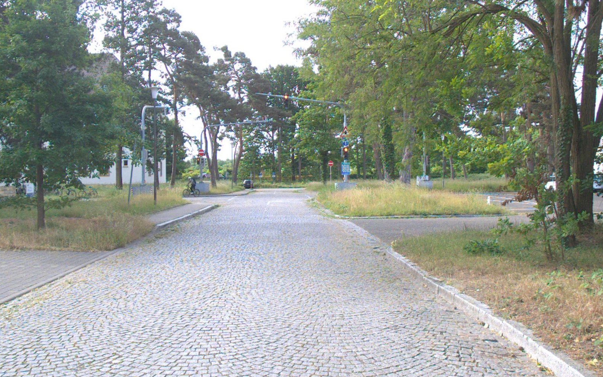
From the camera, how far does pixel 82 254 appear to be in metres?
13.6

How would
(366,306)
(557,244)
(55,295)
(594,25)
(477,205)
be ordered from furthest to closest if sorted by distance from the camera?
(477,205)
(594,25)
(557,244)
(55,295)
(366,306)

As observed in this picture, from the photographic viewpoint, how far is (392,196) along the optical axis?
27.8 m

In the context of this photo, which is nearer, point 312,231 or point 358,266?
point 358,266

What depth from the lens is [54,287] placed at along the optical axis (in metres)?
9.52

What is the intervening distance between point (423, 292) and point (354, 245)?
17.5 ft

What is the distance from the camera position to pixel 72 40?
1576 centimetres

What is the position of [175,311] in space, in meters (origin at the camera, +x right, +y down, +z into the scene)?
(-1.47, 1.36, 7.10)

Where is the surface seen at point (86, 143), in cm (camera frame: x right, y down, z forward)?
(-584, -118, 1645)

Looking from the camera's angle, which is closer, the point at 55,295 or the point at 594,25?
the point at 55,295

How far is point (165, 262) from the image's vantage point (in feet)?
37.9

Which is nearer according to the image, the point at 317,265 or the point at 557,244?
the point at 557,244

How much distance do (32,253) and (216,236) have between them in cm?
453

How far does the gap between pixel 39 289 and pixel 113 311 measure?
2.74 metres

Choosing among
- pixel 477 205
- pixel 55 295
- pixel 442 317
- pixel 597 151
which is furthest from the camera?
pixel 477 205

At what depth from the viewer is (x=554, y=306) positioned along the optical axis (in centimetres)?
624

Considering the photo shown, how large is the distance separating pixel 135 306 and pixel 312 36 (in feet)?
24.5

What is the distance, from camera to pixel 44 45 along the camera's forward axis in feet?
51.3

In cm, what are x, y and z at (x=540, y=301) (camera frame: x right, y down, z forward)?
(254, 115, 656)

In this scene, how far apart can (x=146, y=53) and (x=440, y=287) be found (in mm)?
51302

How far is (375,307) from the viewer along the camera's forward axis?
7.41 m

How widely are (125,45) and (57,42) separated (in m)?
42.5

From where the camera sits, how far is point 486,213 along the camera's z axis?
24.1 m
